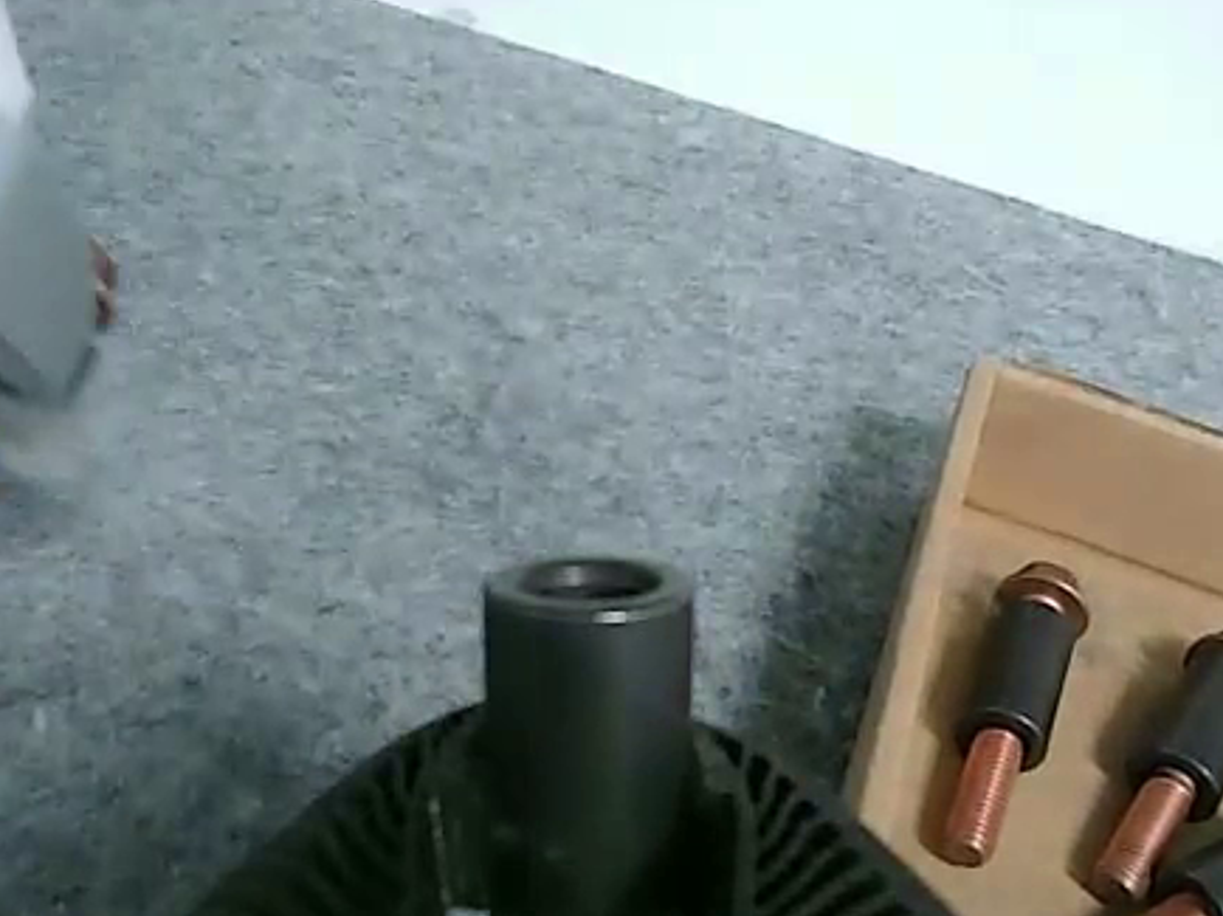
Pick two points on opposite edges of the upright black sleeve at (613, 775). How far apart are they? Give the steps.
Real size ≈ 2.1 cm
Edge pixels: (474, 775), (697, 775)
Size in pixels = 697 - 474 = 223 px
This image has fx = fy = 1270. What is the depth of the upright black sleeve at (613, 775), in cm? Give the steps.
Depth = focal length × real size / size in pixels = 1270 × 2.1 / 223 = 12.0 cm
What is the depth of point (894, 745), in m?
0.202
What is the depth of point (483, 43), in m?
0.441
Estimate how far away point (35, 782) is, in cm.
21.2
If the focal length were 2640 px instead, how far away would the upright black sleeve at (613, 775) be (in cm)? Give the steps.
Depth = focal length × real size / size in pixels = 2640 × 2.1 / 223 = 24.9 cm
